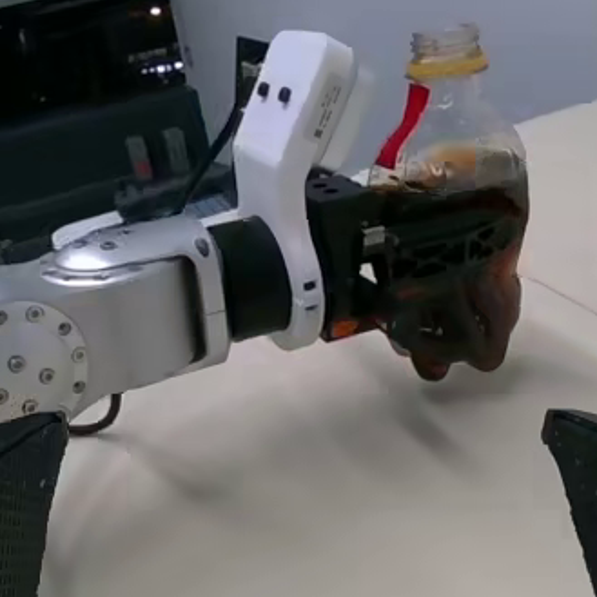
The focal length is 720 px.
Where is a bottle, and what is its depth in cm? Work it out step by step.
Location: (450, 164)
Edge pixels: (432, 33), (466, 362)
Size in pixels = sqrt((466 - 432)^2 + (362 - 33)^2) = 331 px
True size ≈ 14.1 cm
Distance from the camera = focal length * true size / size in pixels = 720 * 14.1 / 331 = 30.7 cm
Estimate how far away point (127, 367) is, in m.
0.264
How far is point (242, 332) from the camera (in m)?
0.285
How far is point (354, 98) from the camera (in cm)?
26.7
